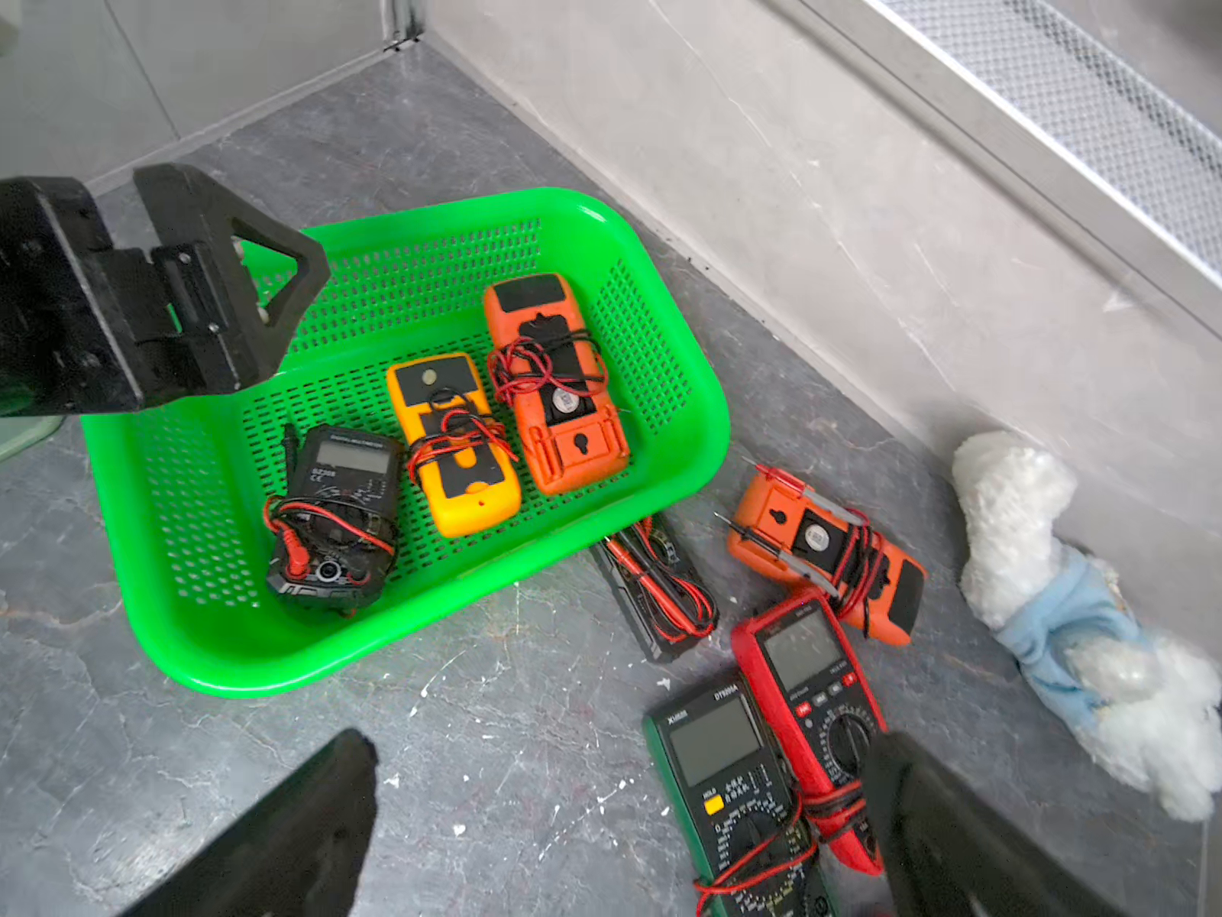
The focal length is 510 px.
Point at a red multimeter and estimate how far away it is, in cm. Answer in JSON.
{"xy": [805, 675], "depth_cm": 38.7}
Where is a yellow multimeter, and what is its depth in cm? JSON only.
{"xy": [453, 444], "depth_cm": 37.9}
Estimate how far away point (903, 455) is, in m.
0.55
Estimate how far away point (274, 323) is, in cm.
20.0
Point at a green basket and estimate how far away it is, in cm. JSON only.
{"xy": [655, 348], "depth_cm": 42.7}
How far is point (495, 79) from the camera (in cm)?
60.4
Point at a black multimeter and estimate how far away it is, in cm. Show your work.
Pixel: (338, 516)
Opposite edges: (318, 608), (347, 428)
Span in the image = √((347 - 318)² + (608 - 428)²) = 182 px
Physical span ≈ 11.7 cm
Depth = focal length × physical span / span in the image = 510 × 11.7 / 182 = 32.8 cm
